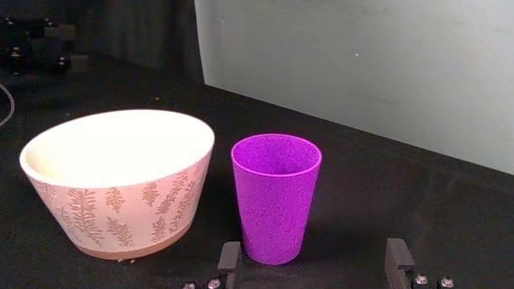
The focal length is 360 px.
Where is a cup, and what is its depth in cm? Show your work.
Pixel: (276, 166)
Opposite edges: (276, 134), (276, 264)
Apparent size = 264 - 134 = 130 px
True size ~ 9.6 cm
Distance = focal length * true size / apparent size = 360 * 9.6 / 130 = 26.6 cm
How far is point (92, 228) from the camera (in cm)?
23.3
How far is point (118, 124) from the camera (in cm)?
32.2
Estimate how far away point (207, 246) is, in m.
0.275
